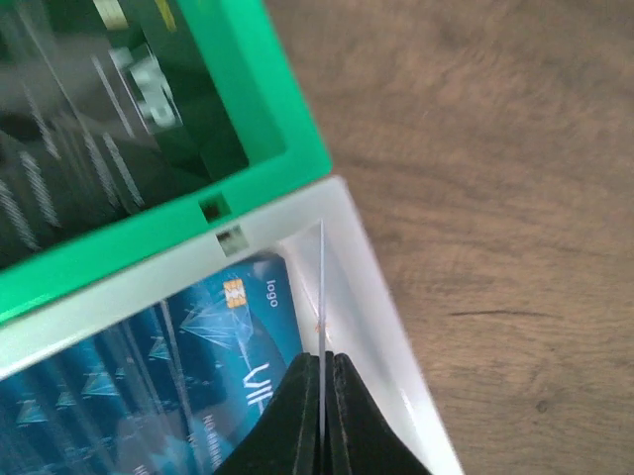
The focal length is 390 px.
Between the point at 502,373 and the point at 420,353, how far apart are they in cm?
5.8

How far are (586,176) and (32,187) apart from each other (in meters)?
0.292

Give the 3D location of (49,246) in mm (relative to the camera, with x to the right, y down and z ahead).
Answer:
(-99, 4, 143)

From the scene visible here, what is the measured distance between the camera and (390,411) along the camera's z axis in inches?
4.98

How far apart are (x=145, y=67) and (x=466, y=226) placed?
0.574 feet

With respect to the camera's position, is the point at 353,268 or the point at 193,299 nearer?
the point at 353,268

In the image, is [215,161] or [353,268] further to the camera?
[215,161]

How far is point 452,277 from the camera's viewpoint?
0.701ft

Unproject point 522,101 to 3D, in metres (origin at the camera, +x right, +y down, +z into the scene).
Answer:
(0.121, -0.079, 0.223)

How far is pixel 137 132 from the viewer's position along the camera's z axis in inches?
5.88

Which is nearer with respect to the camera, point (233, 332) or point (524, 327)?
point (233, 332)

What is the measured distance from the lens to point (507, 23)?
21.9 centimetres

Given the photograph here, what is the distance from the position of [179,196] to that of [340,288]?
3.13 inches

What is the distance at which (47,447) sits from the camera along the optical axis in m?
0.134

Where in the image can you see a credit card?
[322, 277]

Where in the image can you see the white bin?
[391, 307]

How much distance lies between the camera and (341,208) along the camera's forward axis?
109 millimetres

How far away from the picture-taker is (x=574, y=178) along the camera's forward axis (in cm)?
23.6

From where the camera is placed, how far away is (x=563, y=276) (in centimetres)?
23.6
